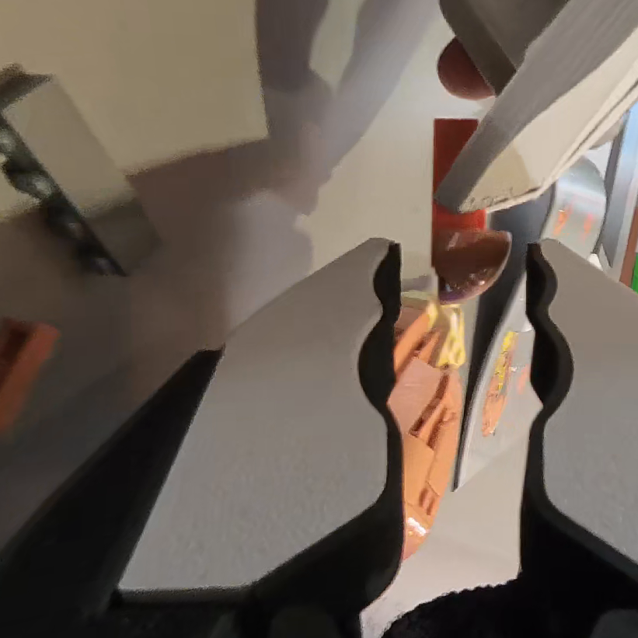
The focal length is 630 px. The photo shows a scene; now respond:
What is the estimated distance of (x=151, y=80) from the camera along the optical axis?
121 millimetres

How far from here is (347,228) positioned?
0.181 metres

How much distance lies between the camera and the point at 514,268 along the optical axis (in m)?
0.294

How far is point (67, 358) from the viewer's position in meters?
0.121

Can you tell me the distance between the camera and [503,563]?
40.3 centimetres
